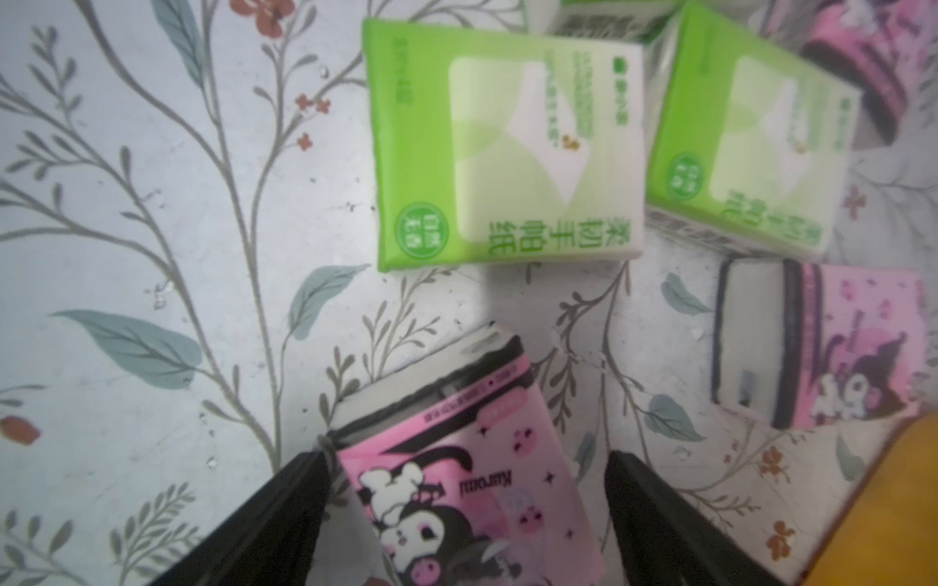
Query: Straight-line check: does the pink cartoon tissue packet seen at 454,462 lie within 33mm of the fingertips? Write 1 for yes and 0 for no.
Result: 1
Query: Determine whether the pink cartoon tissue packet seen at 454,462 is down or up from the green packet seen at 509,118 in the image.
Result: Down
